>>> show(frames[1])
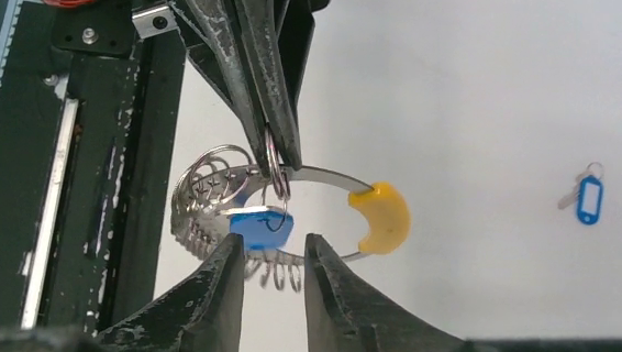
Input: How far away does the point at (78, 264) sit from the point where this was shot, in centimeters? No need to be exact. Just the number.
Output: 37
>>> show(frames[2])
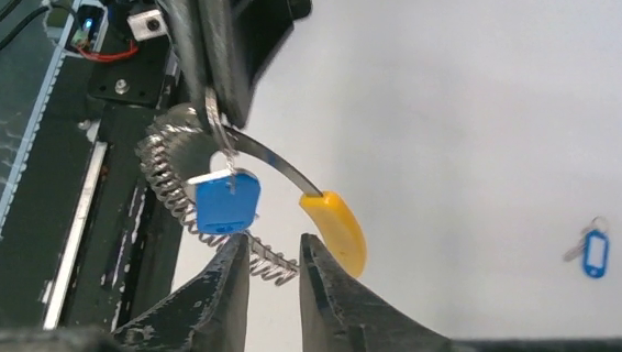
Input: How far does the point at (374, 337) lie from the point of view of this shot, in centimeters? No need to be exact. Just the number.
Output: 7
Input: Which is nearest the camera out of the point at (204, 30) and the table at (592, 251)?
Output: point at (204, 30)
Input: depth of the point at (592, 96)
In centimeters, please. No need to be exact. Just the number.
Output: 56
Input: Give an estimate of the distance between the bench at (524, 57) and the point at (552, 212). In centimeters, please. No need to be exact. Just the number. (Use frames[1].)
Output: 16
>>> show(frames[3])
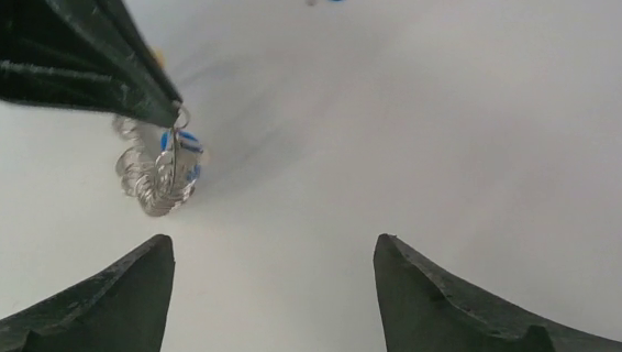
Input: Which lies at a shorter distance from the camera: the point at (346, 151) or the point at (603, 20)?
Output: point at (346, 151)
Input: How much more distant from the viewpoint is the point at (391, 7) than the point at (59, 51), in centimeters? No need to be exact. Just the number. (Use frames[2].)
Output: 9
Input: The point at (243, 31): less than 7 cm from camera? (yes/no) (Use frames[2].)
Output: No
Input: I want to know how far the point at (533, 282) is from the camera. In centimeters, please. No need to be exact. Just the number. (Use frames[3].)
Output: 33
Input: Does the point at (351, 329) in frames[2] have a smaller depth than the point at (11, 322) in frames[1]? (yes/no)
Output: Yes
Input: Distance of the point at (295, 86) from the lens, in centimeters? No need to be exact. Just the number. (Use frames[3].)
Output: 38
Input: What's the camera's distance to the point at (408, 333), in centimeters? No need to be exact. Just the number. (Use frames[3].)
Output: 11
